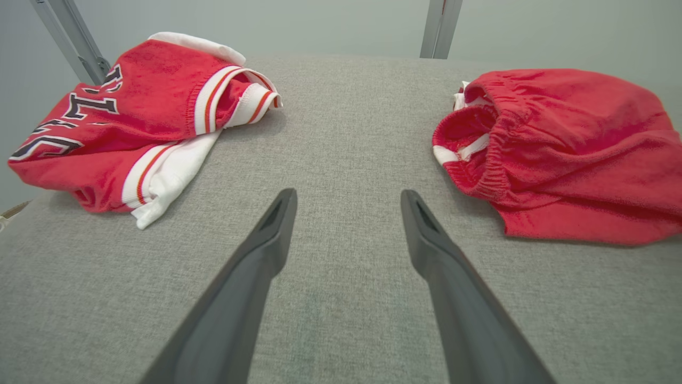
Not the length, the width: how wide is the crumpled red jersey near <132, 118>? 17cm
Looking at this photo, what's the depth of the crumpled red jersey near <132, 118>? 20cm
